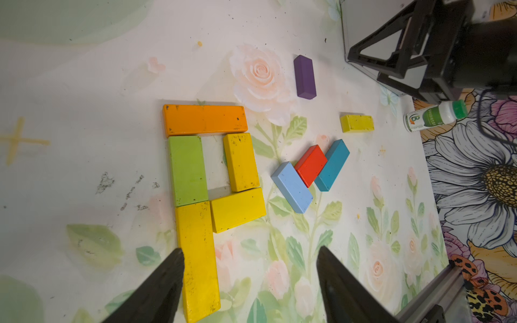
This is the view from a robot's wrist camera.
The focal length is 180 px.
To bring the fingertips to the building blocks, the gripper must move 49 mm to the left, 34 mm up and 120 mm forward.
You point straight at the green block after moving 61 mm to the left and 1 mm up.
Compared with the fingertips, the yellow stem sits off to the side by 49 mm to the left.
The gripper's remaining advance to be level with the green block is 83 mm.
